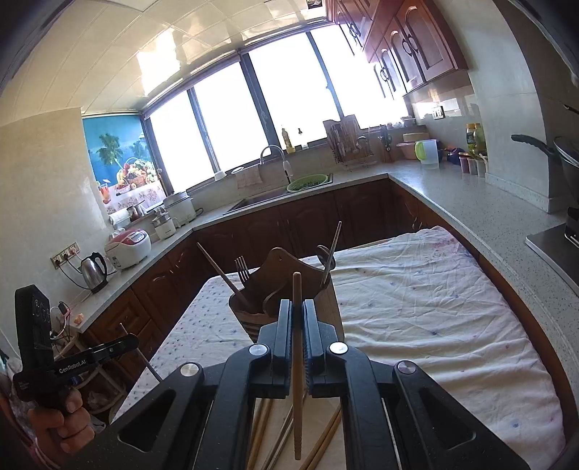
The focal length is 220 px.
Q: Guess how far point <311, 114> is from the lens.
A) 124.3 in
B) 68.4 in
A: B
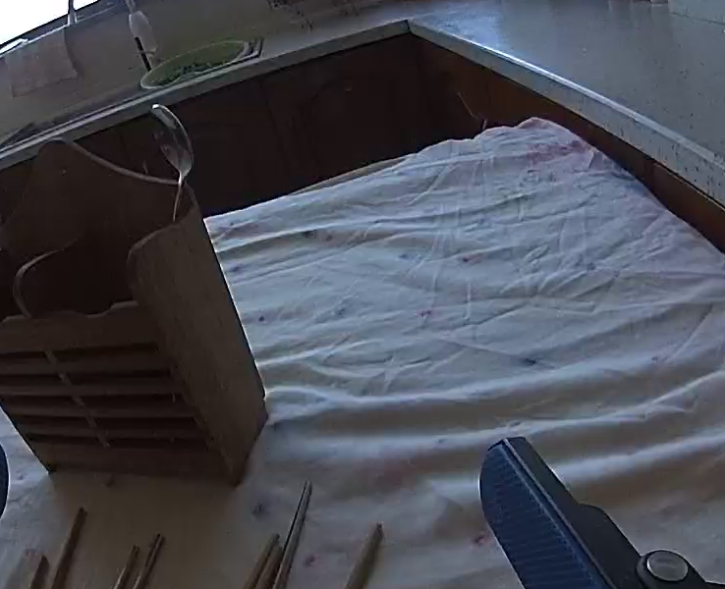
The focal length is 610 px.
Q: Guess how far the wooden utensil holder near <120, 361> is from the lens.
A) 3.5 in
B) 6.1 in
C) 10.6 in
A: C
